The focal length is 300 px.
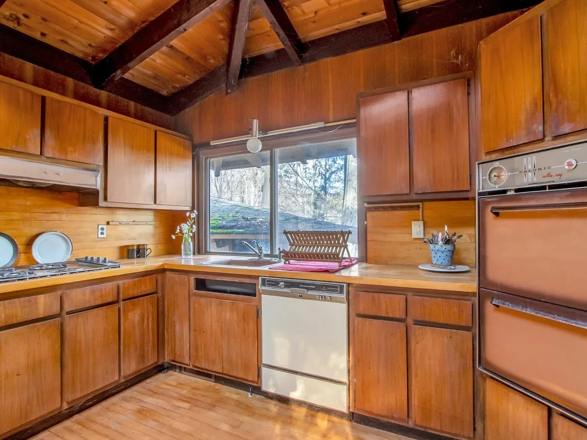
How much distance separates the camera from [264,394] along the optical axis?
2.16 metres

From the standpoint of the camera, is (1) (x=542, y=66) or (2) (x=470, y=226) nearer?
(1) (x=542, y=66)

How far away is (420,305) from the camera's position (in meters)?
1.61

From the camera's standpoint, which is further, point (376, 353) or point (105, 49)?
point (105, 49)

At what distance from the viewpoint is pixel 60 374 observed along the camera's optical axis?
1918 mm

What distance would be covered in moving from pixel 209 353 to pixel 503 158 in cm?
231

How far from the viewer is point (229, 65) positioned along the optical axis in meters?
2.77

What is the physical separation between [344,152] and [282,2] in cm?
123

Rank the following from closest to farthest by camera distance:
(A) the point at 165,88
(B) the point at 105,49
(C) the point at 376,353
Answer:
(C) the point at 376,353, (B) the point at 105,49, (A) the point at 165,88

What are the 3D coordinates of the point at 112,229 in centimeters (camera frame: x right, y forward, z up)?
(-168, 283, -9)

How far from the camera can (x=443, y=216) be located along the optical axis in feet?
6.97

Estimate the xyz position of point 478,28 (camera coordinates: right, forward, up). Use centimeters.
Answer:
(131, 205, 135)

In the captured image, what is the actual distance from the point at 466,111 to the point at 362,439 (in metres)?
2.06

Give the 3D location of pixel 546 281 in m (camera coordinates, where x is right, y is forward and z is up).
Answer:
(1.05, 1.19, -0.26)

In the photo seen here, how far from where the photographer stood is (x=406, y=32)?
2256 millimetres

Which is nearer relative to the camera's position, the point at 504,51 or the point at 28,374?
the point at 504,51

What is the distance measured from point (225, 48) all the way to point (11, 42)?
60.0 inches

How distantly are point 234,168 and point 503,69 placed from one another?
246 centimetres

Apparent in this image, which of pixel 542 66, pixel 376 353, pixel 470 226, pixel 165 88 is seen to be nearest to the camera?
pixel 542 66

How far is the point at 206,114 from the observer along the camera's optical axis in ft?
10.6

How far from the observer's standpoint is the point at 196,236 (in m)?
3.33

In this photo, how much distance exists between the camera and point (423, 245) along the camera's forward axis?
7.19 ft

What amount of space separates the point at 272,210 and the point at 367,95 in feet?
4.47
